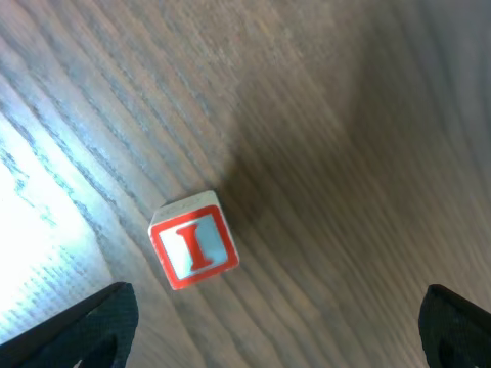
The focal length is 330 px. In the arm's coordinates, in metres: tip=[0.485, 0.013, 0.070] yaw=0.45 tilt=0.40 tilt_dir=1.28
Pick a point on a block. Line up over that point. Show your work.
Block: at (192, 241)
Spot straight below the gripper: (231, 225)
Offset right in the picture ~ -0.021 m
Offset up in the picture ~ 0.003 m
Picture right, in the arm's axes = (cos(yaw), sin(yaw)) = (cos(0.45), sin(0.45)) = (0.900, 0.435)
Picture up, in the arm's axes = (-sin(yaw), cos(yaw)) = (-0.435, 0.900)
Move = offset right * picture right + offset up * picture up = -0.021 * (0.900, 0.435) + 0.003 * (-0.435, 0.900) = (-0.020, -0.006) m
Target = tip + move = (0.485, 0.013) + (-0.020, -0.006) = (0.465, 0.007) m
Distance to move = sqrt((-0.020)**2 + (-0.006)**2) = 0.021 m
Lined up to begin with (within 0.02 m)? 0.021 >= 0.02, so no
